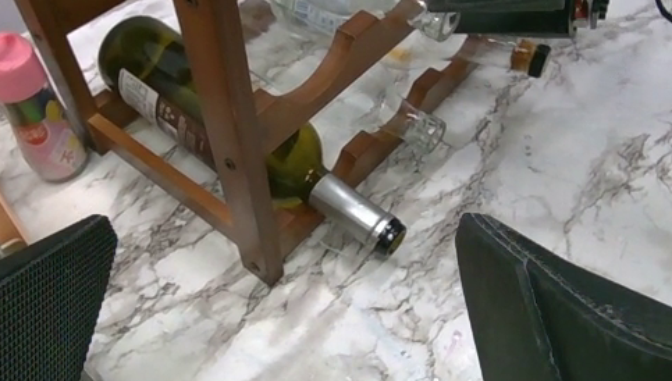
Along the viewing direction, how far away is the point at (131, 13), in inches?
25.8 in.

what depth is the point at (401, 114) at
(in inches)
19.2 in.

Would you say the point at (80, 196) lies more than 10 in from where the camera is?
Yes.

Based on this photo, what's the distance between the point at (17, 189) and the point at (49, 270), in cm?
44.3 cm.

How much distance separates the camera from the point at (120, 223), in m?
0.471 m.

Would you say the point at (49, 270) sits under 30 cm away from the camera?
Yes.

